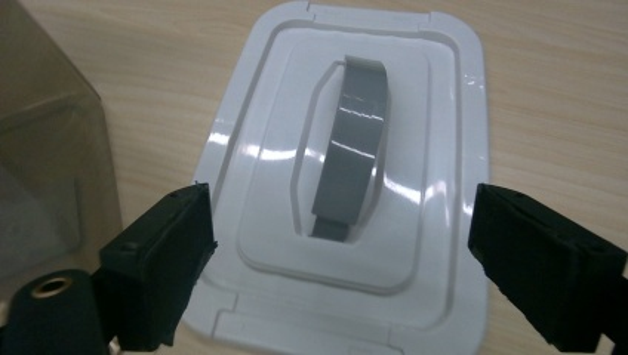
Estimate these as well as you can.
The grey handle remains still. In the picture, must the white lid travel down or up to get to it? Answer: down
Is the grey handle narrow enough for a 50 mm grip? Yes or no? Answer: Yes
